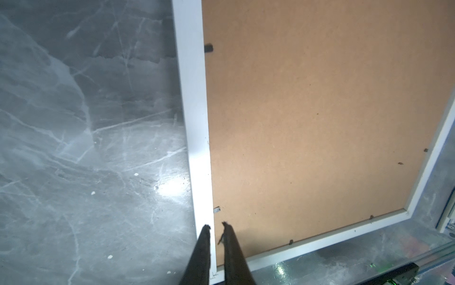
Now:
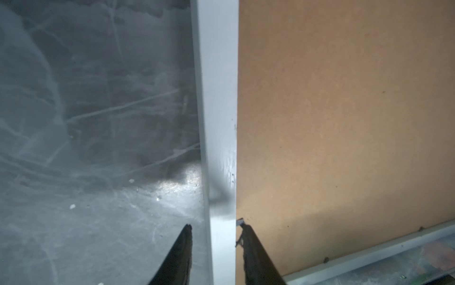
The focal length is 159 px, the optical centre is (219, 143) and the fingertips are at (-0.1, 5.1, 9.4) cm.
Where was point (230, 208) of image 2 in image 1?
[208, 198]
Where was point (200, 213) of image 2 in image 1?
[187, 200]
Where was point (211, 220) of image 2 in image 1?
[194, 206]
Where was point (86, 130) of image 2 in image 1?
[105, 138]
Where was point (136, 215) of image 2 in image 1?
[139, 201]
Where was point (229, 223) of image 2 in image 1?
[208, 210]
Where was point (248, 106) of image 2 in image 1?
[217, 128]
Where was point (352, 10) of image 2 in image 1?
[284, 64]
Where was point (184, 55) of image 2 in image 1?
[174, 86]
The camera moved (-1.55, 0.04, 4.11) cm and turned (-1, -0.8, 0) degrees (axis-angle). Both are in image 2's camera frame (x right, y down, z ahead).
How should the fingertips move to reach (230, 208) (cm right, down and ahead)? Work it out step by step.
In image 1: (208, 198)
Lens distortion: small
With the camera's turn undone = (208, 198) rotated by (1, 0.8, 0) degrees = (210, 195)
Parallax in x = 210 - 230 = -20 px
Pixels from centre = 210 - 219 = -9 px
Depth = (focal length * move right - pixels from centre * move ahead) / parallax = (159 * (-1.55) - (-9) * 4.11) / (-20) = (-246.45 - (-36.99)) / (-20) = -209.46 / (-20) = 10.5 cm
Right of the camera ~ 0.7 cm
Down from the camera ~ 3.9 cm
From the fingertips = (right, down, depth) - fingertips = (0.7, 3.9, 10.5) - (-0.1, 5.1, 9.4) = (0.8, -1.2, 1.1) cm
If I closed now, would that point be between the fingertips? maybe
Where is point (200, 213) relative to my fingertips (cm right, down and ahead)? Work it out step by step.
In image 1: (187, 200)
Lens distortion: small
With the camera's turn undone = (187, 200) rotated by (1, 0.8, 0) degrees = (189, 197)
Parallax in y = 197 - 213 = -16 px
Pixels from centre = 197 - 143 = 54 px
Depth = (focal length * move down - pixels from centre * move ahead) / parallax = (159 * 0.04 - 54 * 4.11) / (-16) = (6.36 - 221.94) / (-16) = -215.58 / (-16) = 13.5 cm
Right of the camera ~ -1.6 cm
Down from the camera ~ 5.5 cm
From the fingertips = (right, down, depth) - fingertips = (-1.6, 5.5, 13.5) - (-0.1, 5.1, 9.4) = (-1.5, 0.4, 4.1) cm
If I closed now, would that point be between the fingertips? no
